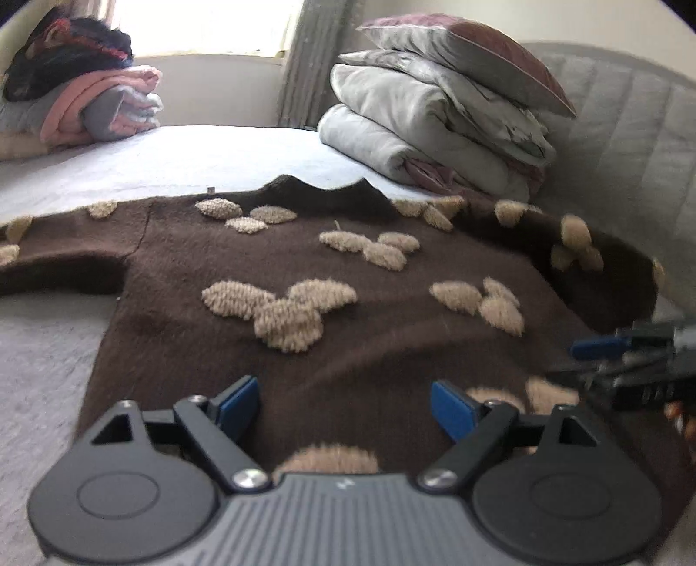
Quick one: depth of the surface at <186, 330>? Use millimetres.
161 millimetres
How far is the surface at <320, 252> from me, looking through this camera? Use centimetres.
27.4 centimetres
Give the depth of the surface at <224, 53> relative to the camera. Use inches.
64.9 inches
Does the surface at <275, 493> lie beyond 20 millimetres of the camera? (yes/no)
Yes
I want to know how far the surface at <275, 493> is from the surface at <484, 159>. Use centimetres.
78.6 centimetres
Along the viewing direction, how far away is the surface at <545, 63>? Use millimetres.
733 millimetres
